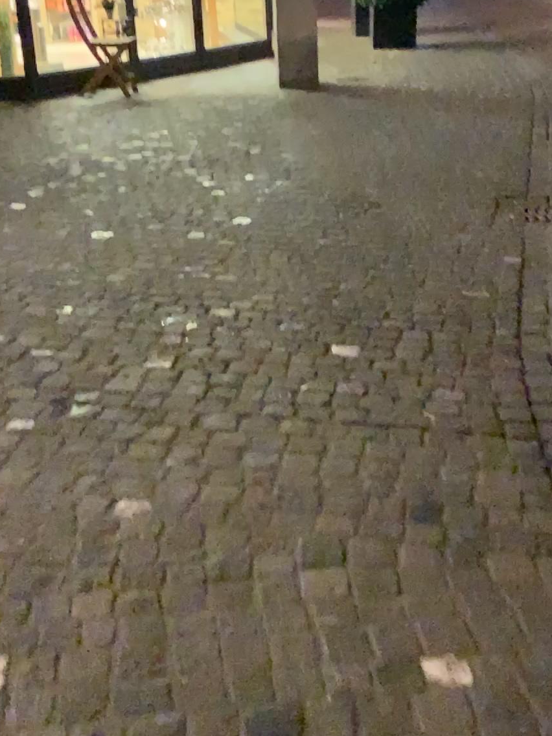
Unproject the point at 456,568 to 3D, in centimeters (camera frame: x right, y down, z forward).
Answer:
(39, 44, 227)

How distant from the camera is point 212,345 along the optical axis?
3489mm

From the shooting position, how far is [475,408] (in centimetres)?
302

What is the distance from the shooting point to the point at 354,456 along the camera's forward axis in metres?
2.75

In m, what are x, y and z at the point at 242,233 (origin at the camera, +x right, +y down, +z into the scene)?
(-0.16, -0.62, 4.72)

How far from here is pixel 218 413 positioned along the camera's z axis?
3.01 metres

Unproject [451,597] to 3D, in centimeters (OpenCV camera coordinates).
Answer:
(37, 48, 218)

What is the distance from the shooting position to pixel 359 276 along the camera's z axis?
4.12 metres

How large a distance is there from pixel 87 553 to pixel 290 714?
678 millimetres

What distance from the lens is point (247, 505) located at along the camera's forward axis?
2523mm

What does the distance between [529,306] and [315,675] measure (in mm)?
2153

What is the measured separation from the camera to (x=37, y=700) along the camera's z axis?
1.91 meters

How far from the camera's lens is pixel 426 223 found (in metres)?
4.80

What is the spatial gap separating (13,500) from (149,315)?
132 centimetres

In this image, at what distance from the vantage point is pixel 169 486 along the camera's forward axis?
8.58 ft
